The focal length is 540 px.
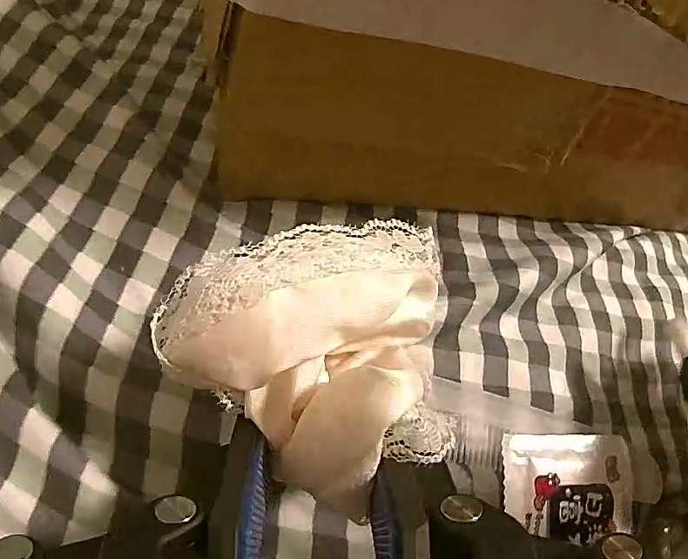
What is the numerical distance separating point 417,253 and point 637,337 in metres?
0.147

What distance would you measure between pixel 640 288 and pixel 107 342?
0.720 ft

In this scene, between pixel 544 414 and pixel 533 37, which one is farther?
pixel 544 414

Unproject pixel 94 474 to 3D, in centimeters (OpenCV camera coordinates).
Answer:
(-5.8, 4.6, 11.1)

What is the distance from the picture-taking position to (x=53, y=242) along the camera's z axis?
0.467 ft

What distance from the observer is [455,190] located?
0.197 meters

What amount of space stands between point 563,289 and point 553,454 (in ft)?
0.231

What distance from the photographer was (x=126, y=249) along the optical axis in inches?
6.22

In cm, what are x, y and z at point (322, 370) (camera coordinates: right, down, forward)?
(-0.4, 1.8, 10.6)

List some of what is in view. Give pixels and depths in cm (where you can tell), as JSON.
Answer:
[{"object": "torn cardboard box", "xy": [473, 60], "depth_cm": 14.1}, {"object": "small snack packet", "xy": [573, 490], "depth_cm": 15.8}, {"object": "cream lace scrunchie", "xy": [316, 338]}]

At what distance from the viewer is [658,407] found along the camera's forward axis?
0.624 ft

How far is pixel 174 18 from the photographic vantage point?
24.6 centimetres

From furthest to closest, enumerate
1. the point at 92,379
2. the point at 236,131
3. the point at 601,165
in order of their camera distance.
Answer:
the point at 601,165
the point at 236,131
the point at 92,379

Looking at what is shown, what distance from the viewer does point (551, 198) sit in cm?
21.1

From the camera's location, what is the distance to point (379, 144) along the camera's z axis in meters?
0.169

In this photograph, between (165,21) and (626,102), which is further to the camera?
(165,21)

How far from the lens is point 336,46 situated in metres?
0.133
